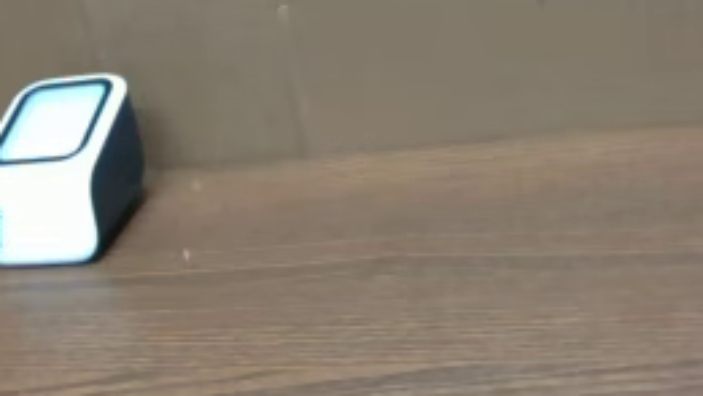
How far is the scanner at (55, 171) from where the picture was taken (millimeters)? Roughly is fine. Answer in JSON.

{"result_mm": 541}

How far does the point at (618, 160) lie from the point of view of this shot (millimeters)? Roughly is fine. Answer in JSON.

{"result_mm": 571}

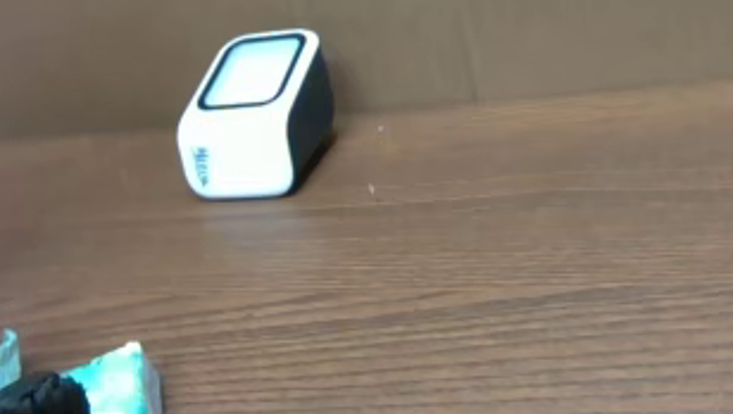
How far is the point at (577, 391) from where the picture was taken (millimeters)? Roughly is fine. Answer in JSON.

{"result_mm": 343}

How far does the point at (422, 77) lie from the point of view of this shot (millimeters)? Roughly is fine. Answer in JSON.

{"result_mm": 656}

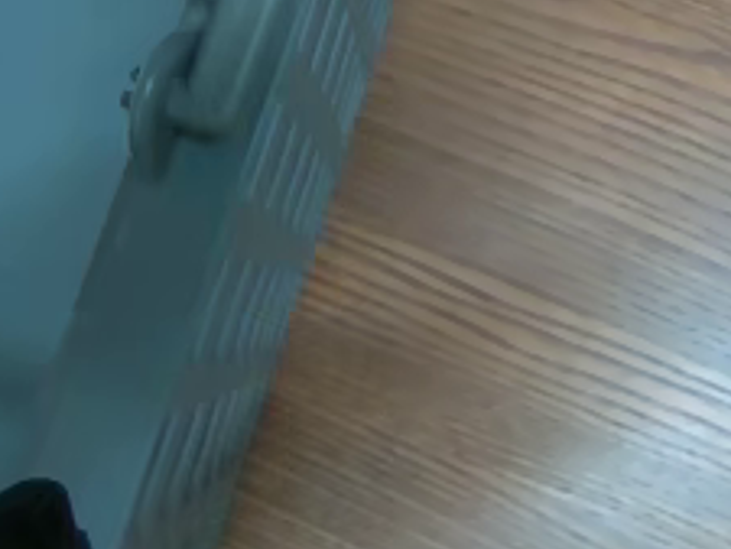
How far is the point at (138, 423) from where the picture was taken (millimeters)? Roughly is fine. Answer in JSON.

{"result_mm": 164}

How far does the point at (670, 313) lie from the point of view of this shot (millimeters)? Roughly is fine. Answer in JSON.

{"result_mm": 409}

